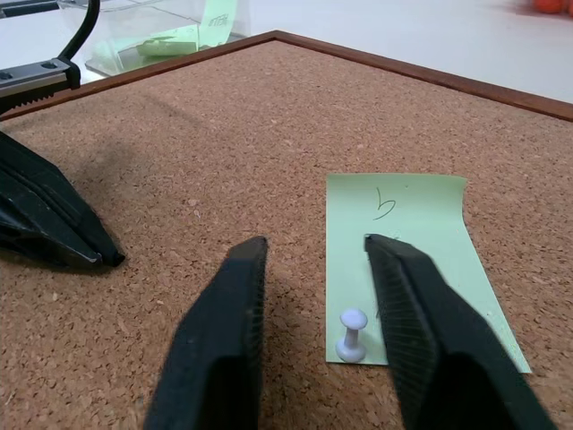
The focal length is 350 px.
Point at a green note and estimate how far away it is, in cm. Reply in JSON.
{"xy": [216, 27], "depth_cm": 33.5}
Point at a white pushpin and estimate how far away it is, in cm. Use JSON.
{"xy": [351, 351], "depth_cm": 9.0}
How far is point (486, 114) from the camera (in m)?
0.191
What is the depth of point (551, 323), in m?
0.096
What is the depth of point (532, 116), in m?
0.187
